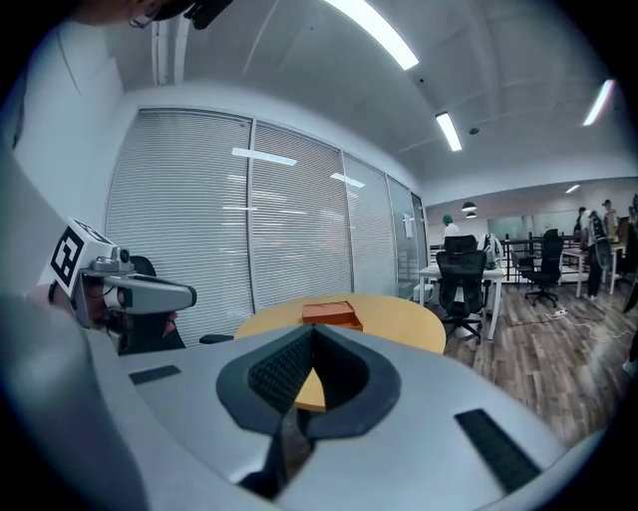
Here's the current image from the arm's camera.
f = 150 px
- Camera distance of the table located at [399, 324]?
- 0.58 meters.
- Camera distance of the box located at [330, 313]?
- 0.64 meters.
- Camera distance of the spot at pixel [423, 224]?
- 3.40 meters.
